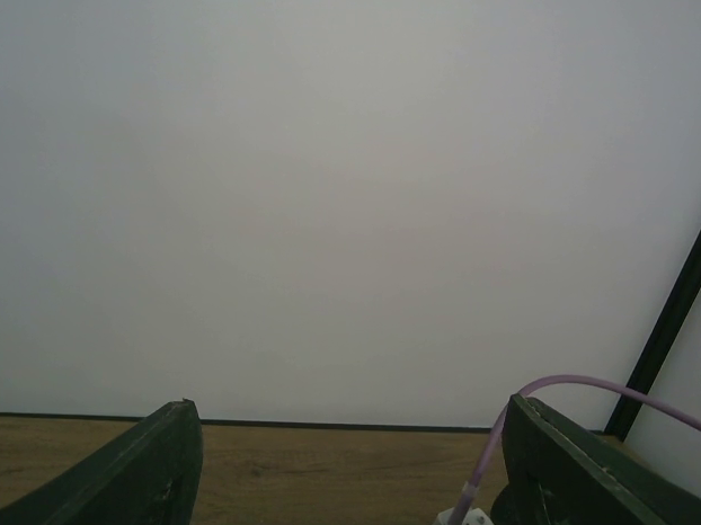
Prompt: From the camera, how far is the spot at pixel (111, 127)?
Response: 51 centimetres

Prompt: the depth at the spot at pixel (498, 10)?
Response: 58 centimetres

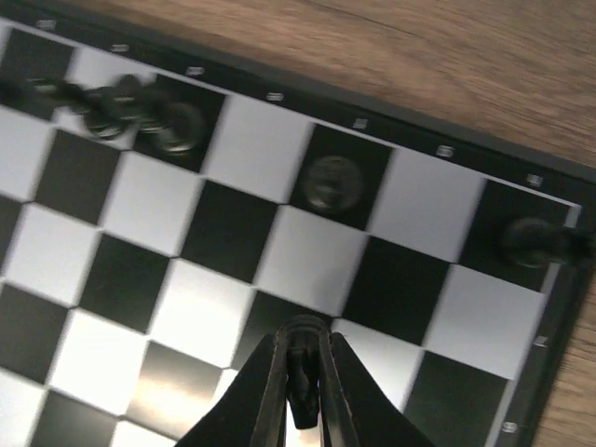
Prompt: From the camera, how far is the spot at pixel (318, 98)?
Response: 13 centimetres

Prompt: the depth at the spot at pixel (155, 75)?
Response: 14 centimetres

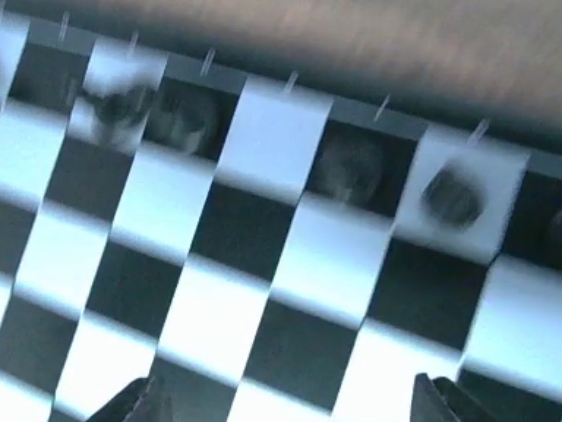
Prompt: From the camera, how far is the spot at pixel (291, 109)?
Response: 19 centimetres

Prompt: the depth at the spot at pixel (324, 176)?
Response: 19 centimetres

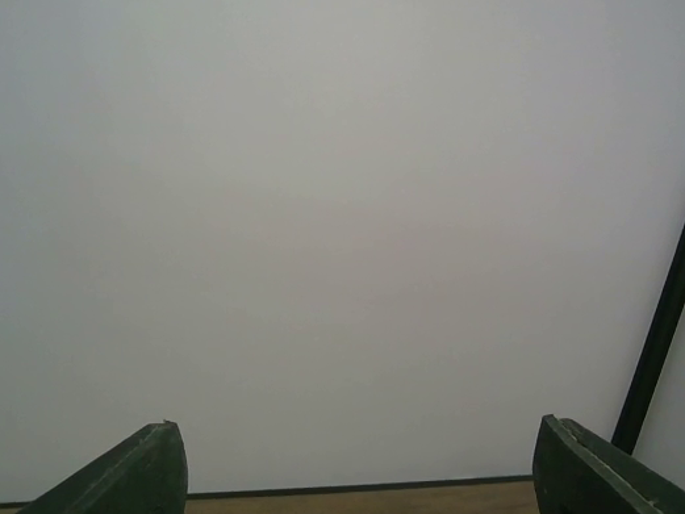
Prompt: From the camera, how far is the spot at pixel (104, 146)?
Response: 56 centimetres

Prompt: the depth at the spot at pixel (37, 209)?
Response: 55 centimetres

